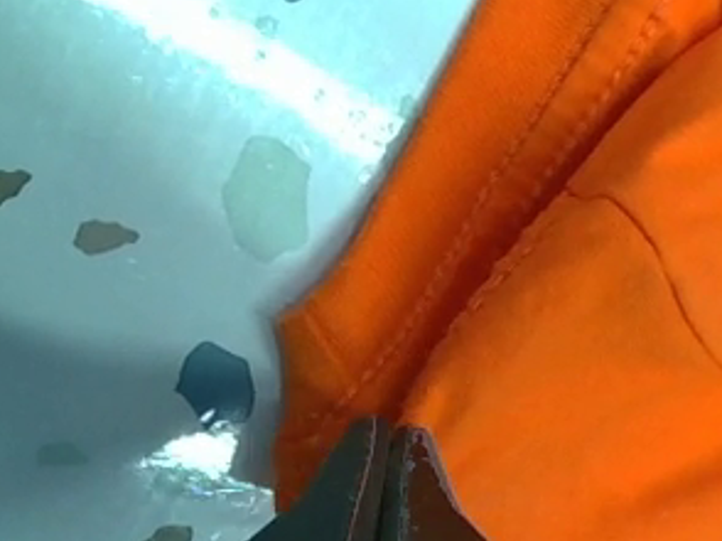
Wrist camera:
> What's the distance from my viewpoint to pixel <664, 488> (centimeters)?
approx. 19.9 cm
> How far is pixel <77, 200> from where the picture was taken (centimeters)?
approx. 14.1 cm
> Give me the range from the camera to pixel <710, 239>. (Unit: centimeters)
approx. 18.1 cm
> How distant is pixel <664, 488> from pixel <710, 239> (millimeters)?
approx. 56 mm
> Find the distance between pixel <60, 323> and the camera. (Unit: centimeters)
approx. 14.4 cm
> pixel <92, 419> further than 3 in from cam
yes
